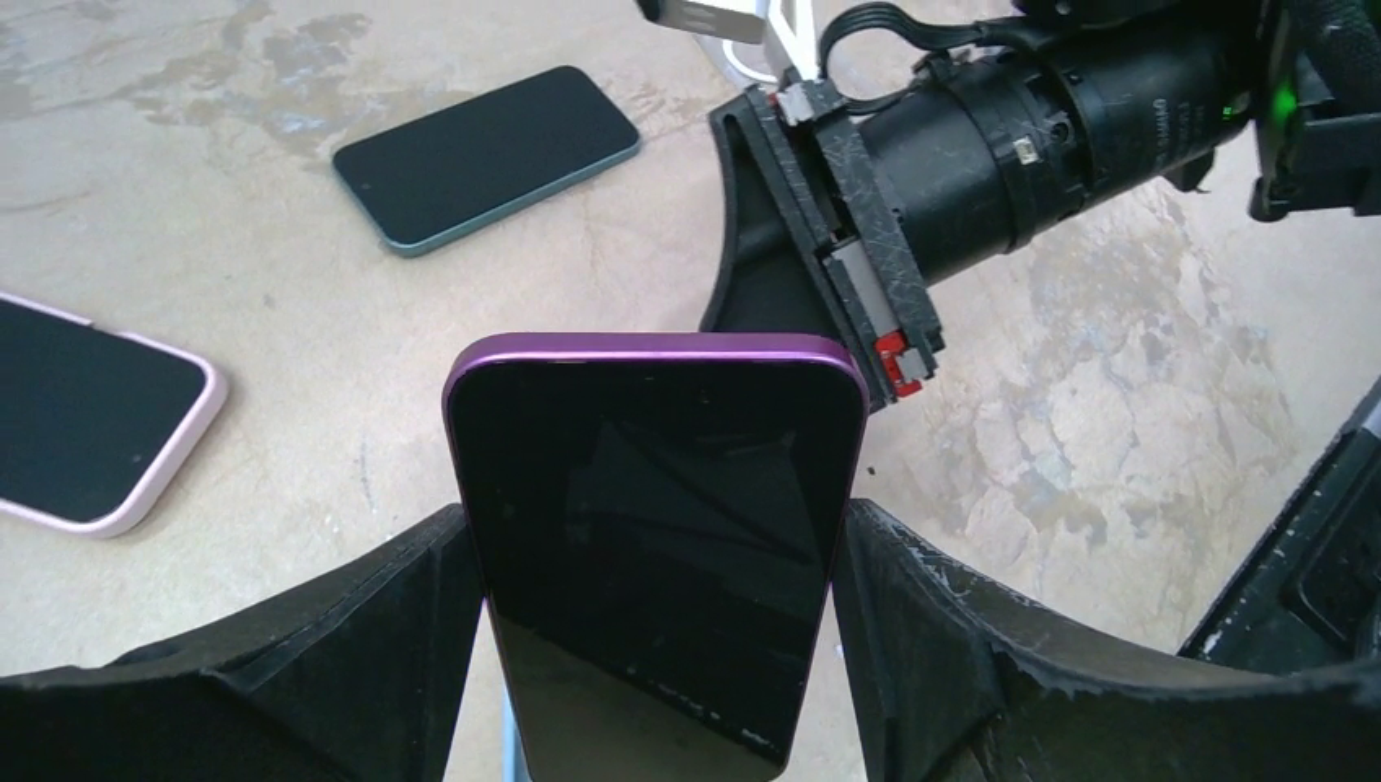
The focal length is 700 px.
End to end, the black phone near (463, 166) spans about 5.6 inches.
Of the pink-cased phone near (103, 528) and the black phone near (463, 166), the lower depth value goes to the pink-cased phone.
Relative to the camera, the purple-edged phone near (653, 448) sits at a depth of 4.8 inches.
